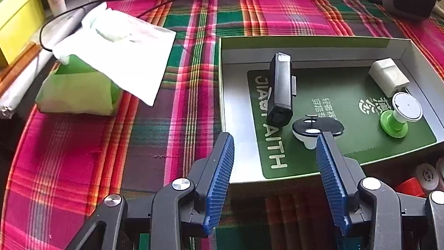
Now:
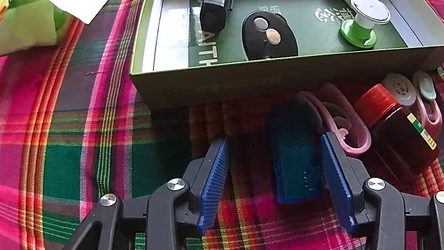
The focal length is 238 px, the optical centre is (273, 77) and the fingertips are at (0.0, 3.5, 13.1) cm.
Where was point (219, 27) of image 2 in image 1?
[283, 123]
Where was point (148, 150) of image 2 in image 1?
[232, 234]
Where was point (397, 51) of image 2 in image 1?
[428, 148]
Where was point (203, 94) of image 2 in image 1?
[280, 191]
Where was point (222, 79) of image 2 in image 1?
[295, 183]
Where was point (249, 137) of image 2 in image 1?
[314, 221]
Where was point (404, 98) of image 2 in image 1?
[430, 184]
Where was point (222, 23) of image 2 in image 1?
[287, 121]
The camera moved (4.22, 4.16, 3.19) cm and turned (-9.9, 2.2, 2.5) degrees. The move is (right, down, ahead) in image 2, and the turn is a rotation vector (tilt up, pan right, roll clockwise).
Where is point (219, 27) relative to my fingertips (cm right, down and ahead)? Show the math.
Same point in image 1: (283, 123)
Lens distortion: small
With the camera's turn undone = (283, 123) rotated by (9.9, -2.2, -2.5) degrees = (275, 81)
Parallax in x = 275 - 219 = 56 px
Pixels from centre = 275 - 273 = 2 px
Depth = (focal length * move right - pixels from centre * move ahead) / parallax = (238 * 4.22 - 2 * 3.19) / 56 = (1004.36 - 6.38) / 56 = 997.98 / 56 = 17.8 cm
Right of the camera ≈ -4.2 cm
Down from the camera ≈ -3.9 cm
From the fingertips = (right, down, depth) - fingertips = (-4.2, -3.9, 17.8) - (0.0, 3.5, 13.1) = (-4.2, -7.4, 4.7) cm
Between the fingers? no
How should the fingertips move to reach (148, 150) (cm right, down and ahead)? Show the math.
Same point in image 1: (232, 234)
Lens distortion: too large to triangulate
Estimated depth ≈ 11.9 cm
Right of the camera ≈ -7.2 cm
Down from the camera ≈ 4.2 cm
From the fingertips = (right, down, depth) - fingertips = (-7.2, 4.2, 11.9) - (0.0, 3.5, 13.1) = (-7.2, 0.7, -1.2) cm
Between the fingers? no
